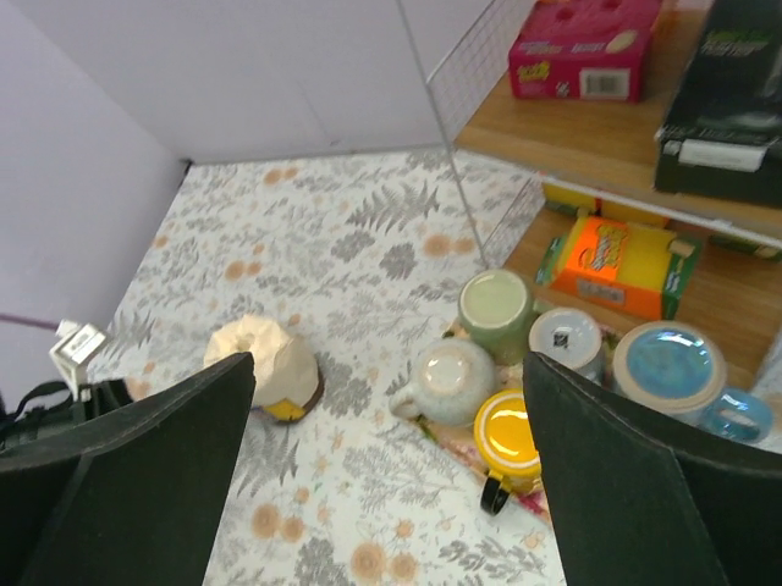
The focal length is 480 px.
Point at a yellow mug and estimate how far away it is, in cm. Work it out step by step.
Location: (504, 432)
Opposite edges: (502, 392), (511, 492)
Apparent size = √((511 − 502)² + (492 − 392)²) = 100 px
Actual size ≈ 9.7 cm
Depth = focal length × actual size ÷ apparent size = 480 × 9.7 ÷ 100 = 46.6 cm
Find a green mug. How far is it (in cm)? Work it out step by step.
Location: (495, 299)
Opposite edges: (496, 269), (496, 361)
Apparent size = 361 − 269 = 92 px
Actual size ≈ 10.6 cm
Depth = focal length × actual size ÷ apparent size = 480 × 10.6 ÷ 92 = 55.3 cm
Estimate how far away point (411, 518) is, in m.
0.53
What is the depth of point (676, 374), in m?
0.39
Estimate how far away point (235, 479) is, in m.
0.64
